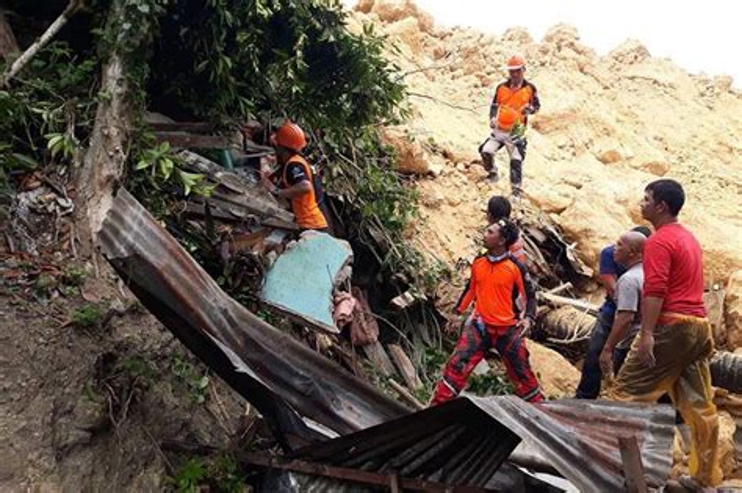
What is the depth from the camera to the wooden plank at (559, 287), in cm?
835.2
